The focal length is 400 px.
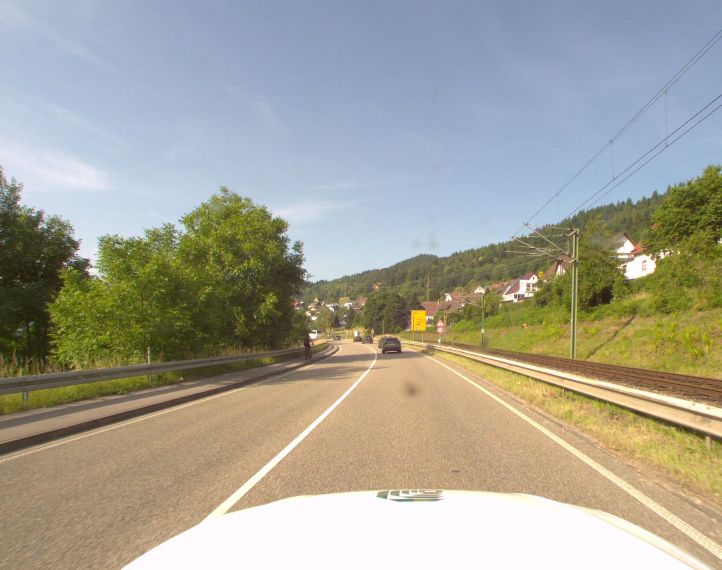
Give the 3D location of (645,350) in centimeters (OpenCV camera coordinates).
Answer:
(1449, 322, 1885)

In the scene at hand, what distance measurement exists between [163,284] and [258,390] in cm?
565

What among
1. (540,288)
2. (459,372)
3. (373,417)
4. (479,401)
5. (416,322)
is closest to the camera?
(373,417)

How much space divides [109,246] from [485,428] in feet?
44.7

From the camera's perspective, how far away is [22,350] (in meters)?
28.3

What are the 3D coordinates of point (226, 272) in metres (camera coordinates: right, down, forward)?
(-8.44, -0.63, 27.18)

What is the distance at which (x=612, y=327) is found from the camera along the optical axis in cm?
2571

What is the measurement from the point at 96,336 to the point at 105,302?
149 centimetres

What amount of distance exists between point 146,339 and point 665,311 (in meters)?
26.2

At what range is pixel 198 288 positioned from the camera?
53.0 ft

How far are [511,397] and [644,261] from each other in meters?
54.3

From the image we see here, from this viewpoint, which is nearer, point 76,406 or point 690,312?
point 76,406

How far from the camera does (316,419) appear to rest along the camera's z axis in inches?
283

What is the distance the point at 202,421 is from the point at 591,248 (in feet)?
112

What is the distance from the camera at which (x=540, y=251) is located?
23851 millimetres

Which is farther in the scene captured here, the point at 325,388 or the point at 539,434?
the point at 325,388

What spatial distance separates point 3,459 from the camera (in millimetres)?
5449

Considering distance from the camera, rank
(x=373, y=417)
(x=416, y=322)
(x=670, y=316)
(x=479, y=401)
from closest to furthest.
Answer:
(x=373, y=417)
(x=479, y=401)
(x=670, y=316)
(x=416, y=322)

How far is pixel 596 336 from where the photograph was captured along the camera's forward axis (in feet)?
86.1

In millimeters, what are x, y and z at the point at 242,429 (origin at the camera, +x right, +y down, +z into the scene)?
(-1904, 2345, 6586)

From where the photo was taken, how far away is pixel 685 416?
4064mm

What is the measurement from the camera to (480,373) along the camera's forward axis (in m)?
13.9

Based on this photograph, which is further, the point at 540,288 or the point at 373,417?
the point at 540,288
